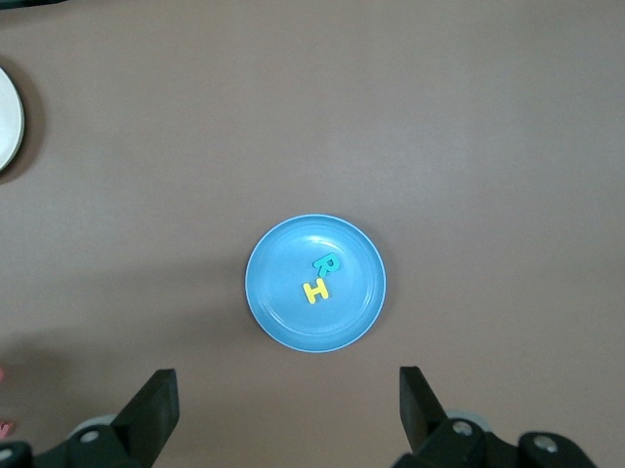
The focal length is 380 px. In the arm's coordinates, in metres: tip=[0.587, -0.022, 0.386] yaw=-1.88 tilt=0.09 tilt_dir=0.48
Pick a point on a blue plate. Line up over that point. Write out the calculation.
Blue plate: at (315, 277)
Where the gripper would land: (320, 262)
Gap right in the picture: about -0.008 m
Gap up in the picture: about -0.022 m
Picture right, in the arm's axes = (cos(yaw), sin(yaw)) = (cos(-1.88), sin(-1.88)) = (-0.304, -0.953)
Picture up, in the arm's axes = (-sin(yaw), cos(yaw)) = (0.953, -0.304)
Move = gap right * picture right + gap up * picture up = -0.008 * (-0.304, -0.953) + (-0.022) * (0.953, -0.304) = (-0.019, 0.014) m
New position = tip + move = (0.587, -0.022) + (-0.019, 0.014) = (0.568, -0.008) m
Distance to move = sqrt((-0.019)^2 + 0.014^2) = 0.024 m
Lined up already (within 0.02 m)? 0.024 >= 0.02, so no
